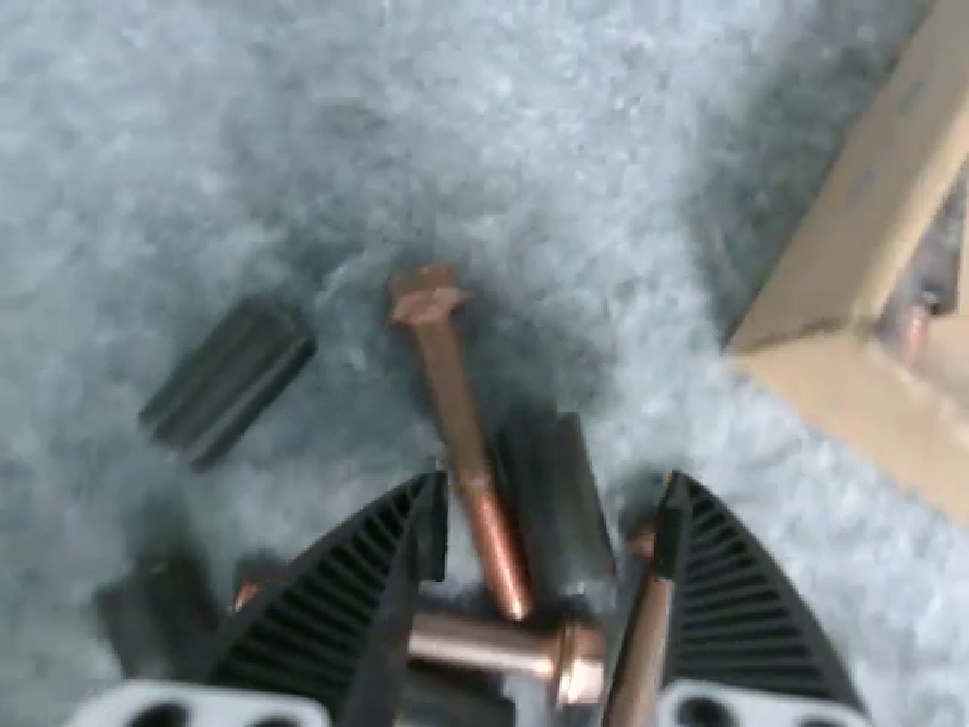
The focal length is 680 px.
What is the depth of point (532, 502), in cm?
14.1
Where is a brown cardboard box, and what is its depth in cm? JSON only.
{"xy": [806, 340], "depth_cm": 12.6}
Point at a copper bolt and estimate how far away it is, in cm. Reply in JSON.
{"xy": [426, 296], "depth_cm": 14.6}
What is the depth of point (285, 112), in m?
0.158
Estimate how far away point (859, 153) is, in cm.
16.1
